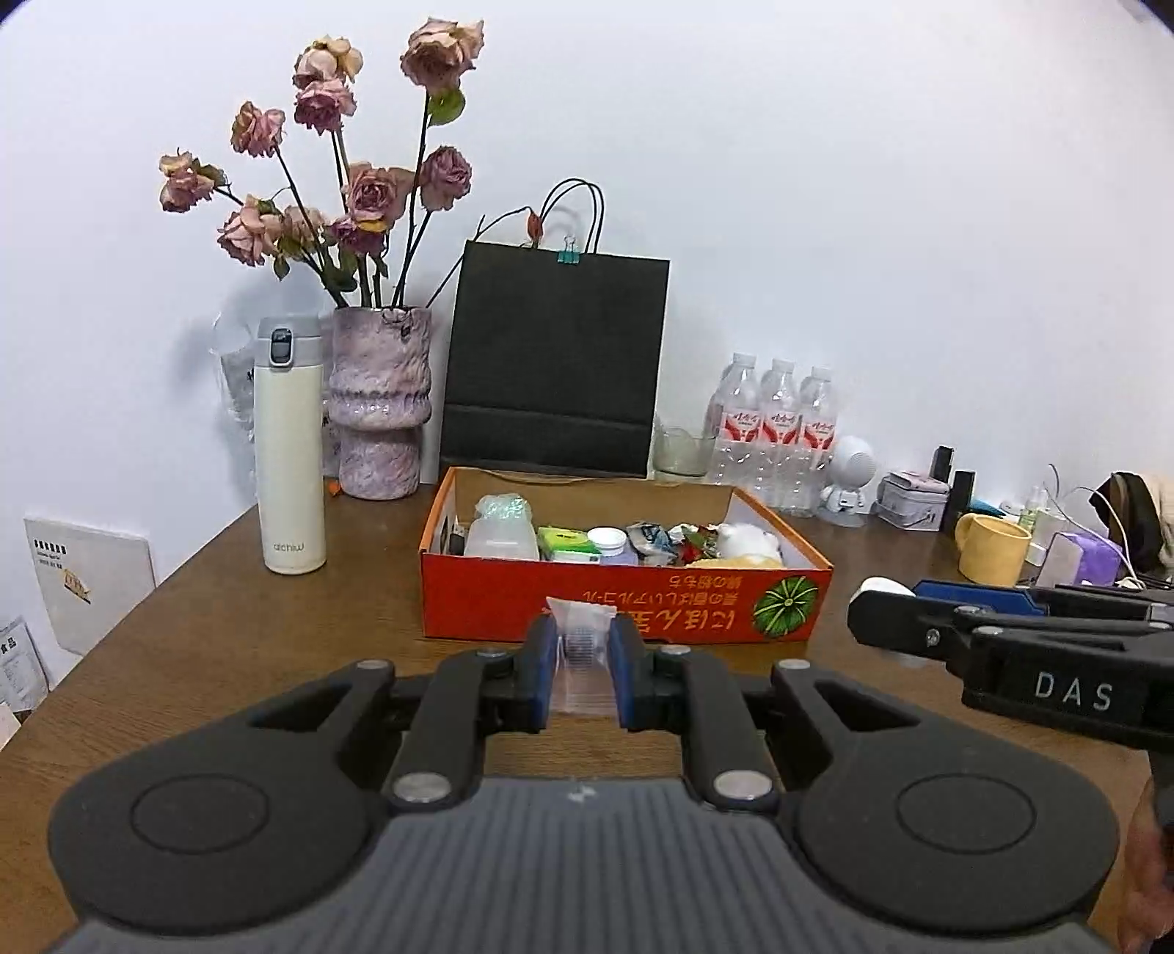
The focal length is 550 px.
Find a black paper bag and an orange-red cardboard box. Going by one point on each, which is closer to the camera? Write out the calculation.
Black paper bag: at (556, 346), depth ≈ 63.4 cm
Orange-red cardboard box: at (475, 597), depth ≈ 38.3 cm
Compare the depths: 38.3 < 63.4
Closer: orange-red cardboard box
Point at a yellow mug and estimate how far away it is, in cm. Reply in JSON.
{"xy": [992, 544], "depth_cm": 56.9}
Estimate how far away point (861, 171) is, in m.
0.67
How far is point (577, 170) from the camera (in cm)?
65.6
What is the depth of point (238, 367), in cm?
60.7
